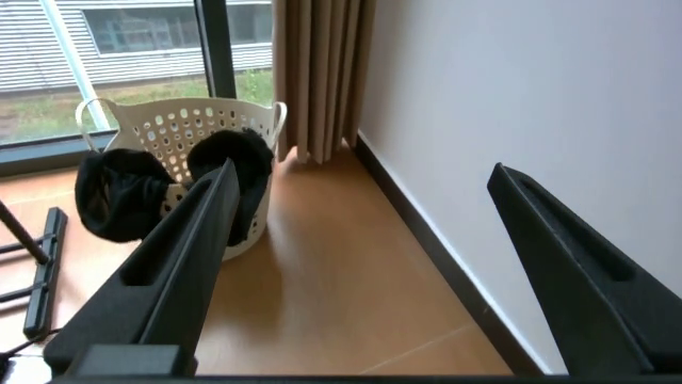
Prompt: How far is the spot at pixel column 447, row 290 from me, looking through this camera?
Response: 920 millimetres

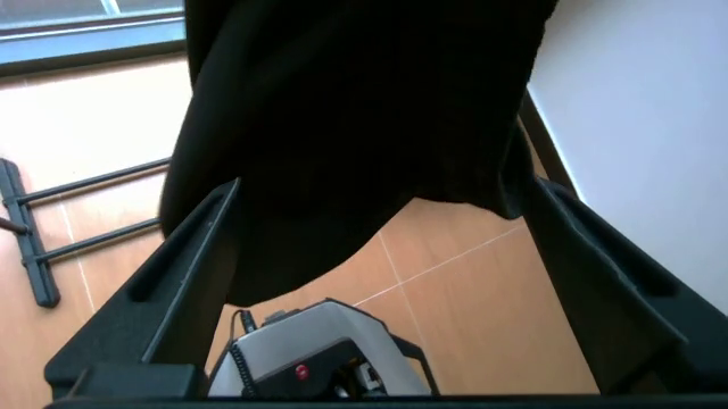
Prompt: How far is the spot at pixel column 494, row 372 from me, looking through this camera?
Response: 1267 millimetres

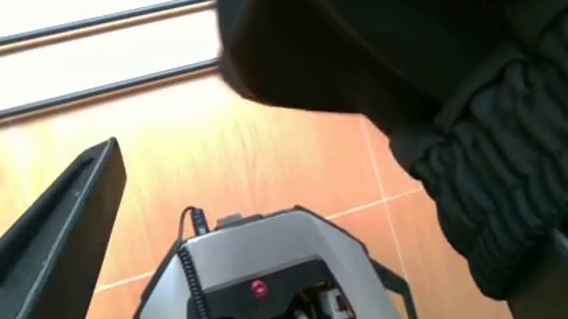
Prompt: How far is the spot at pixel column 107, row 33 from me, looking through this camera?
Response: 1056 millimetres

